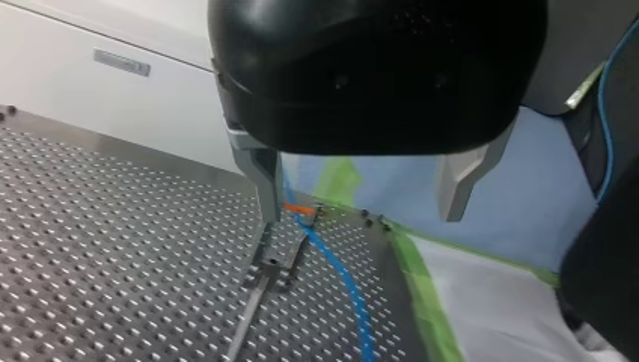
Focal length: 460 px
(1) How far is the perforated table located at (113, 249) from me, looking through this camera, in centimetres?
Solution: Maybe 42.7 centimetres.
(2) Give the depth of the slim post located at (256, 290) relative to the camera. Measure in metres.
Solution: Its depth is about 0.277 metres.
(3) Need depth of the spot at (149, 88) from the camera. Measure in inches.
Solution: Around 40.7 inches.
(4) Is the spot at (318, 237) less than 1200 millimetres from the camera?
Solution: Yes.
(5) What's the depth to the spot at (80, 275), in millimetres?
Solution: The camera is 380 millimetres from the spot at (80, 275).
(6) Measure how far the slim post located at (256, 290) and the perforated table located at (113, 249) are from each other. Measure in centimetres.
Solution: Estimated: 21.6 centimetres.
